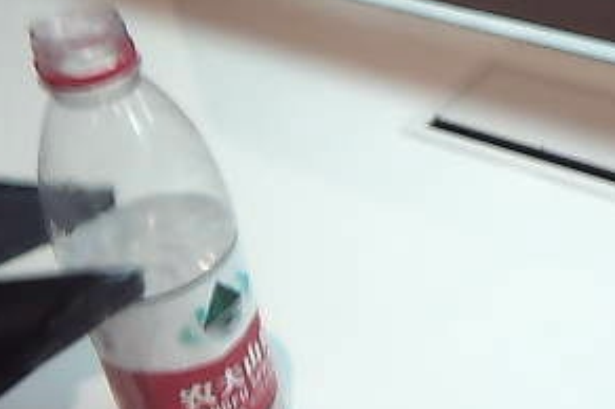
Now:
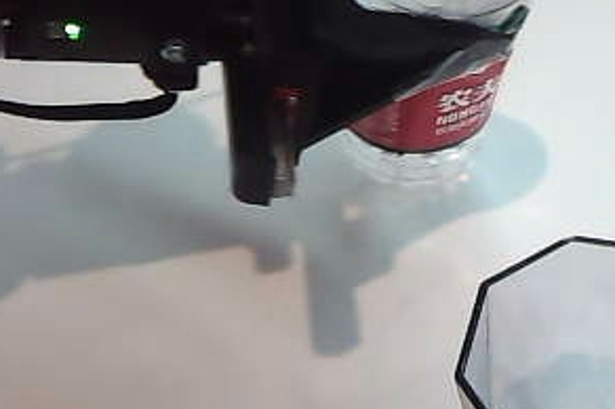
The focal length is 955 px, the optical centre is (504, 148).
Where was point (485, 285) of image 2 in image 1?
out of view
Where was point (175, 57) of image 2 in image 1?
moved
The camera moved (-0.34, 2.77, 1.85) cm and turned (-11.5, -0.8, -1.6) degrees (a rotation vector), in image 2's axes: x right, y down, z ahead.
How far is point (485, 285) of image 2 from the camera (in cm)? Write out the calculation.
Match in image 1: out of view, so can't triangulate
Estimated depth: about 27.7 cm
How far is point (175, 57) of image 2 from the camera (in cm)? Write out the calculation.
Match in image 1: it moved, so can't triangulate
Estimated depth: about 29.1 cm
